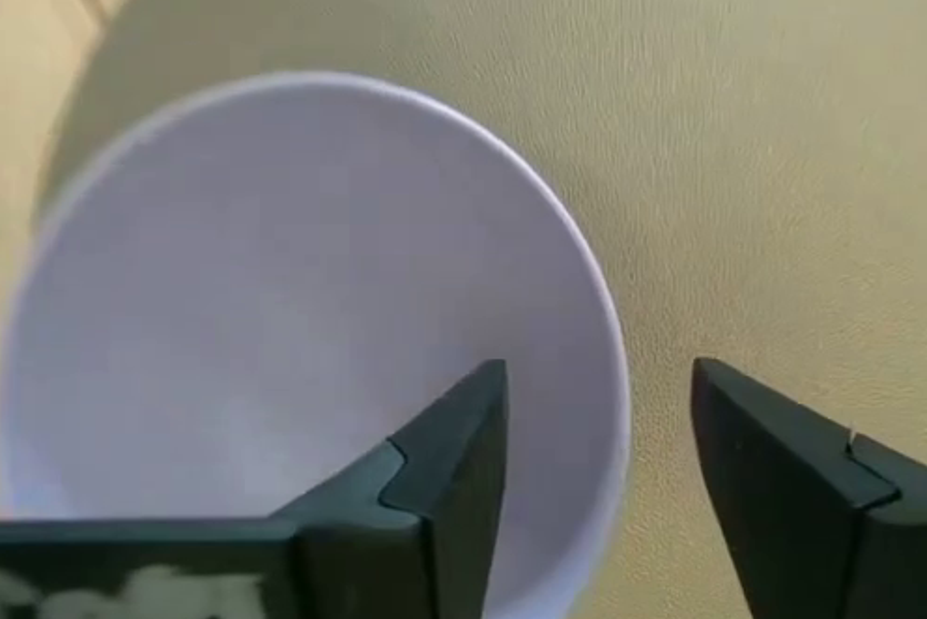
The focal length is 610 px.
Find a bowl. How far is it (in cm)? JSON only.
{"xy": [307, 247], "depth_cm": 18.1}
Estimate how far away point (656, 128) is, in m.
0.208
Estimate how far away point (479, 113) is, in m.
0.215
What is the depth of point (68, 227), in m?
0.144
